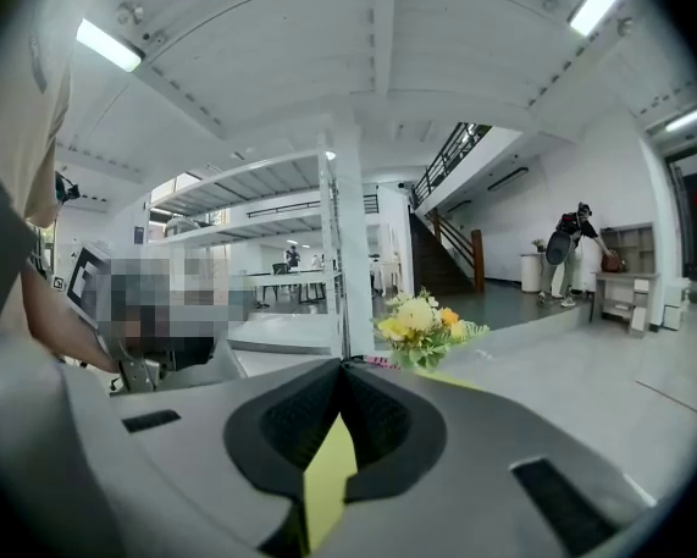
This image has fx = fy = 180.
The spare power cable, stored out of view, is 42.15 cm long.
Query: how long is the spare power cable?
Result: The spare power cable is 42.15 cm long.
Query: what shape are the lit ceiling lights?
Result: Long and rectangular
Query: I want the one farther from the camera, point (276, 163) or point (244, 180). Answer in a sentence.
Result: Comparing how far point (276, 163) and point (244, 180) are from the camera, the farther is point (244, 180).
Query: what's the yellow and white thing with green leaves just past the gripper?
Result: It's a bouquet of flowers.
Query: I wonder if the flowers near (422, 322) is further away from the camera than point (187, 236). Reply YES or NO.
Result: NO
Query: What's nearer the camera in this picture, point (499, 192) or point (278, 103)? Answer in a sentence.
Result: Looking at point (499, 192) and point (278, 103), what sits nearer the lens is point (278, 103).
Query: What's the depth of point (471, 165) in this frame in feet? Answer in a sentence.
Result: The depth of point (471, 165) is 9.4 ft.
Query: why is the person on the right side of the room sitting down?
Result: They're not sitting, they're standing.
